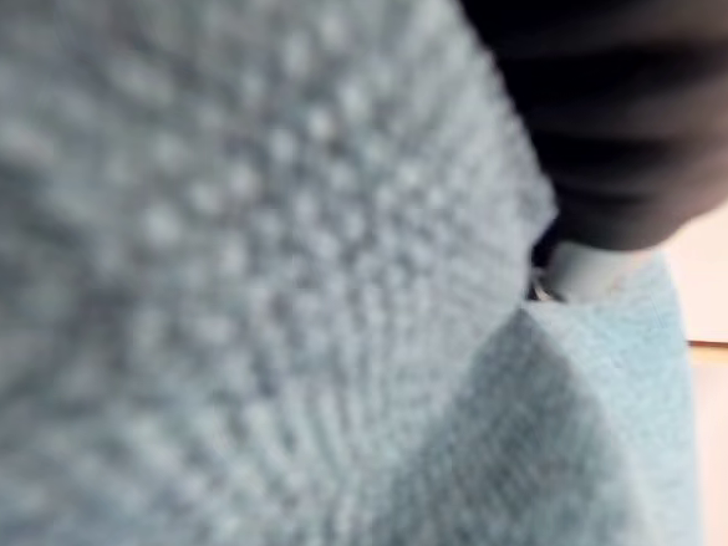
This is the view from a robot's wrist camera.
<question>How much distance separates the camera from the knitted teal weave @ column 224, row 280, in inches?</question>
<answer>Estimated at 1.5 inches.</answer>
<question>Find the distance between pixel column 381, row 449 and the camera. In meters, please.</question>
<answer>Its depth is about 0.045 meters.</answer>
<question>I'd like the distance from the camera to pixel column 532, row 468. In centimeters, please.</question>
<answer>5.1 centimeters from the camera.</answer>
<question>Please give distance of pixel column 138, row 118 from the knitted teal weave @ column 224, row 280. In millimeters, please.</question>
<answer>Around 15 millimeters, point to point.</answer>
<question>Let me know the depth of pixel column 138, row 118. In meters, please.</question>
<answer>I'd say 0.032 meters.</answer>
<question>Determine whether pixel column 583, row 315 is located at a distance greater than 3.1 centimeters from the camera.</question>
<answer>yes</answer>
